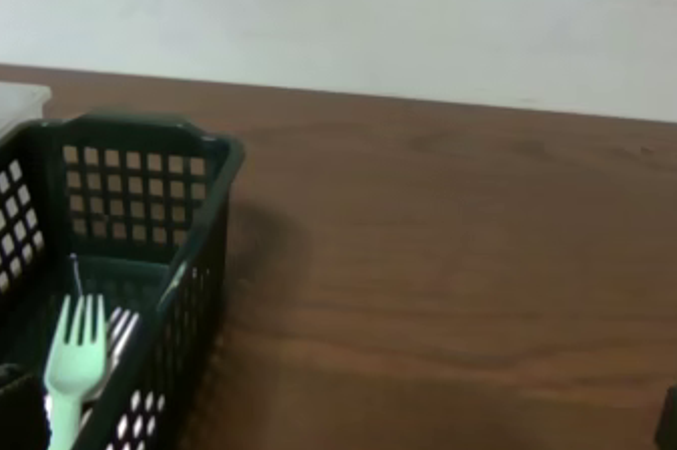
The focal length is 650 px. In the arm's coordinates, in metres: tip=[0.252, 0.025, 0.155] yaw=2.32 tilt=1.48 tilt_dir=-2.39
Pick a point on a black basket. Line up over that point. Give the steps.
Black basket: at (81, 211)
Going straight down, the gripper lands: below the image
Offset right in the image ≈ -0.153 m
Offset up in the image ≈ 0.251 m
Image right, in the arm's axes = (cos(yaw), sin(yaw)) = (cos(2.32), sin(2.32)) = (-0.681, 0.732)
Image up, in the arm's axes = (-sin(yaw), cos(yaw)) = (-0.732, -0.681)
Move = offset right * image right + offset up * image up = -0.153 * (-0.681, 0.732) + 0.251 * (-0.732, -0.681) = (-0.080, -0.283) m
Goal = tip + move = (0.252, 0.025) + (-0.080, -0.283) = (0.172, -0.258) m
Distance to move = sqrt((-0.080)^2 + (-0.283)^2) = 0.294 m
Lined up already (within 0.02 m)? 0.294 >= 0.02, so no
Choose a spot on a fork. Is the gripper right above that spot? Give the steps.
Fork: at (77, 358)
Going straight down, the gripper lands: below the image
Offset right in the image ≈ -0.127 m
Offset up in the image ≈ 0.159 m
Image right, in the arm's axes = (cos(yaw), sin(yaw)) = (cos(2.32), sin(2.32)) = (-0.681, 0.732)
Image up, in the arm's axes = (-sin(yaw), cos(yaw)) = (-0.732, -0.681)
Move = offset right * image right + offset up * image up = -0.127 * (-0.681, 0.732) + 0.159 * (-0.732, -0.681) = (-0.030, -0.201) m
Goal = tip + move = (0.252, 0.025) + (-0.030, -0.201) = (0.222, -0.176) m
Distance to move = sqrt((-0.030)^2 + (-0.201)^2) = 0.203 m
Lined up (within 0.02 m)? 0.203 >= 0.02, so no
